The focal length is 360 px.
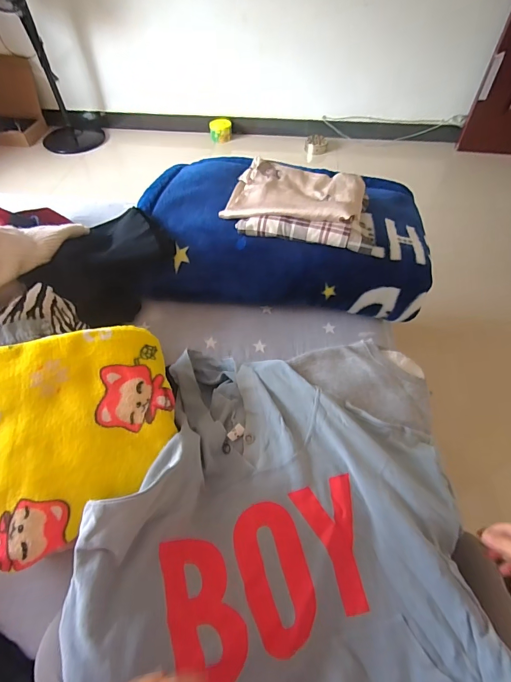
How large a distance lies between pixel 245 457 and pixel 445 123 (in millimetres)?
2647

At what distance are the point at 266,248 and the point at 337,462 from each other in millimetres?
445

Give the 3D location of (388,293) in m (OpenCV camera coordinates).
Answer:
(0.276, -0.099, 0.757)

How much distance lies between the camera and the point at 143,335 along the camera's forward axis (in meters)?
0.591

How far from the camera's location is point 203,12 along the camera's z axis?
2.192 m

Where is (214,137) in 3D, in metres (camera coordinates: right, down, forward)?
(-0.279, -1.395, 2.496)

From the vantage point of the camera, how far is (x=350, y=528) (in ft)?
1.627

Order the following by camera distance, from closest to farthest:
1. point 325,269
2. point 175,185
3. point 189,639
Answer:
point 189,639 < point 325,269 < point 175,185

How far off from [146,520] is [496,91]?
9.261 feet

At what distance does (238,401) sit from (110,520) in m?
0.265

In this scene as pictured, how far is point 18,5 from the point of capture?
191.7 cm

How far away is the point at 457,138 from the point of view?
92.26 inches

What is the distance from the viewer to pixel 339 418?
554mm

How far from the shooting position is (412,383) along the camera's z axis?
2.009 feet

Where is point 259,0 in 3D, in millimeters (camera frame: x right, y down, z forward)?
(25, -1993, 2130)

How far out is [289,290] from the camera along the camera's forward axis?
768 millimetres

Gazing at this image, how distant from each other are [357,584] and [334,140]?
2539 mm

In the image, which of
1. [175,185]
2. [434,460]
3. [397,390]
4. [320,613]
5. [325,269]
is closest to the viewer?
[320,613]

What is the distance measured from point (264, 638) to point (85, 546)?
240 mm

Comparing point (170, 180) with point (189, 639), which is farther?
point (170, 180)

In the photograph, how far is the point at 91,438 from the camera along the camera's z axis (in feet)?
1.600

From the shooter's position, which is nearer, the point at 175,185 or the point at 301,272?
the point at 301,272
